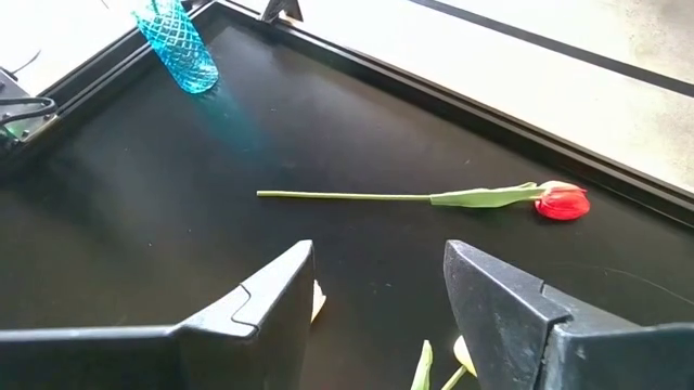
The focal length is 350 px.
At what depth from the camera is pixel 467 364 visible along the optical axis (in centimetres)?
28.6

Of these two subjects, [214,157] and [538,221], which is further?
[214,157]

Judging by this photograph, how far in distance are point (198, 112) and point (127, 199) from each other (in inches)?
5.56

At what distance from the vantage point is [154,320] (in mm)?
334

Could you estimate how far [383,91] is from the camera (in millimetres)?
449

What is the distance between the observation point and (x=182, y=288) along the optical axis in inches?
13.63

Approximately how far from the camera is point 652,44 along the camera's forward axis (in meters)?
1.609

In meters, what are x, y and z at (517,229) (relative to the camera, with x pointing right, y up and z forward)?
(0.161, -0.033, 0.344)

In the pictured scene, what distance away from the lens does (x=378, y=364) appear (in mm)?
298

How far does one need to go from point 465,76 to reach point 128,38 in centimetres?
142.4

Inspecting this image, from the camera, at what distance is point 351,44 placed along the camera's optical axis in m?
0.475

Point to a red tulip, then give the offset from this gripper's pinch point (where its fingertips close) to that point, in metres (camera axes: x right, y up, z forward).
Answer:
(558, 200), offset (0.183, 0.013, 0.222)

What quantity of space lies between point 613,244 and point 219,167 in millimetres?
420

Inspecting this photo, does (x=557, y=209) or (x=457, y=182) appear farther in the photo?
(x=457, y=182)

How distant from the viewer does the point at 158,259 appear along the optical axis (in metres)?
0.364

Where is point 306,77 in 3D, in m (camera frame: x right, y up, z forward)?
(-0.064, 0.160, 0.475)

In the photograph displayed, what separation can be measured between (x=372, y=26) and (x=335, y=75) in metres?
1.560

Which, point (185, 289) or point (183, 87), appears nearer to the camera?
point (185, 289)
